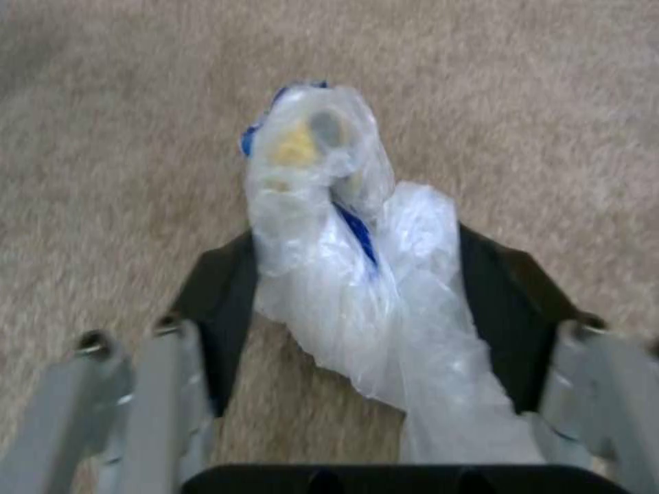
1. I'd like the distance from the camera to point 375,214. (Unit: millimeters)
The camera is 139 millimeters from point 375,214.
